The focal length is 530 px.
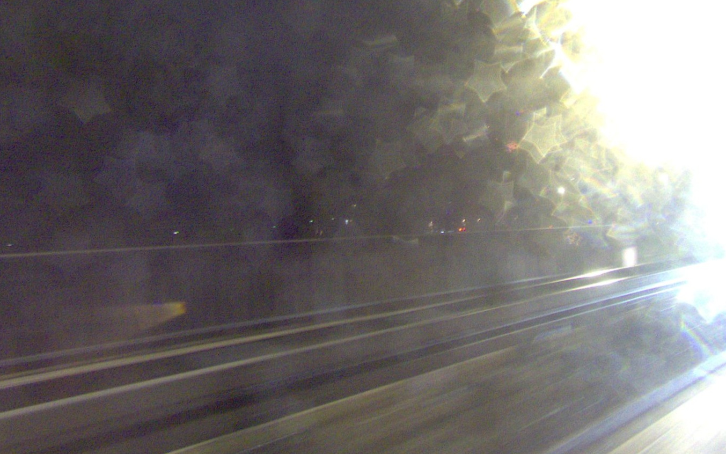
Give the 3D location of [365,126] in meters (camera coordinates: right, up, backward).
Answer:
(0.08, 2.78, -15.19)

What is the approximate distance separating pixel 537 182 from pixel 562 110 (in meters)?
3.00

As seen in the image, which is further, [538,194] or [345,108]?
[345,108]

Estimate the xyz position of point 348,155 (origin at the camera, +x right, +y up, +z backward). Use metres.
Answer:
(-0.40, 1.89, -14.43)

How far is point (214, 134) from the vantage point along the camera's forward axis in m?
41.1

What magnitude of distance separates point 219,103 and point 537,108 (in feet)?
232

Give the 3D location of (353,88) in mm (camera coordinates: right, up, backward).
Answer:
(-267, 3830, -15164)

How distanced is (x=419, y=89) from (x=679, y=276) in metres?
10.6

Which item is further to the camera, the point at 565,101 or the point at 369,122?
the point at 369,122

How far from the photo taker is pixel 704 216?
146 feet

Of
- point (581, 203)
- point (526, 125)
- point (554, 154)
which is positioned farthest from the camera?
point (581, 203)

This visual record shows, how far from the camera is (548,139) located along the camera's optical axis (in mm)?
10457

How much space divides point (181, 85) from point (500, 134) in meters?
65.9

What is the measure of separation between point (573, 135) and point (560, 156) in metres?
0.73

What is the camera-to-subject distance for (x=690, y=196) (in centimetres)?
4462

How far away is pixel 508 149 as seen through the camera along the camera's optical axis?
31.6 ft

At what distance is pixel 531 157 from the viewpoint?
37.8ft

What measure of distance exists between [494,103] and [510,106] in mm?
448

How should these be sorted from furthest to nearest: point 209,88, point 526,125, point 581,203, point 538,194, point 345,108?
point 209,88, point 345,108, point 581,203, point 538,194, point 526,125

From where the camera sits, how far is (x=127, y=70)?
1153 cm

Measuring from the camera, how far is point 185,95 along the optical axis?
227ft

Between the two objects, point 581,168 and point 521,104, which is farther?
point 581,168

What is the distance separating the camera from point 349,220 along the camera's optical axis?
16984 millimetres
